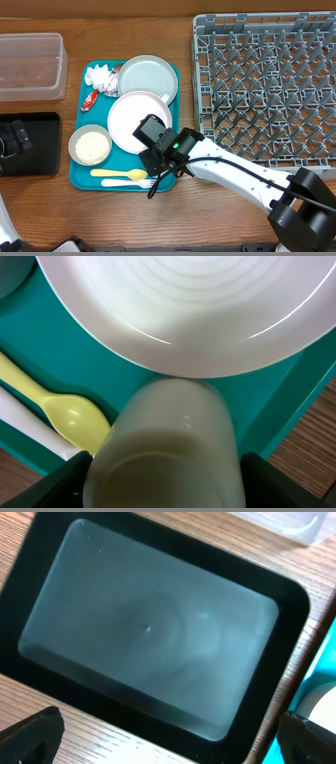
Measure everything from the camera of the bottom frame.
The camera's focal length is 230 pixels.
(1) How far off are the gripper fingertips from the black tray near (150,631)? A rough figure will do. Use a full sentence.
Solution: Right now, the black tray near (150,631) is 162 millimetres from the gripper tips.
